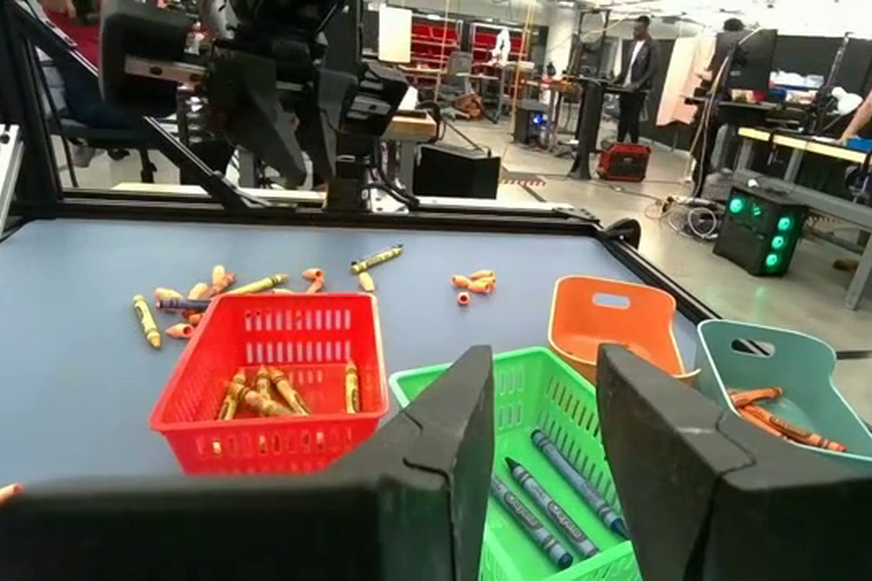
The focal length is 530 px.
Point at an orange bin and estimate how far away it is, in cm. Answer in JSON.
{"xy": [609, 312], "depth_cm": 47.7}
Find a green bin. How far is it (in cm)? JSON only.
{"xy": [545, 396], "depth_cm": 34.6}
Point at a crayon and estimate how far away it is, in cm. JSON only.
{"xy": [522, 476], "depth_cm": 30.6}
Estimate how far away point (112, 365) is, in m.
0.38
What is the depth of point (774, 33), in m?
4.01
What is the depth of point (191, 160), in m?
0.65
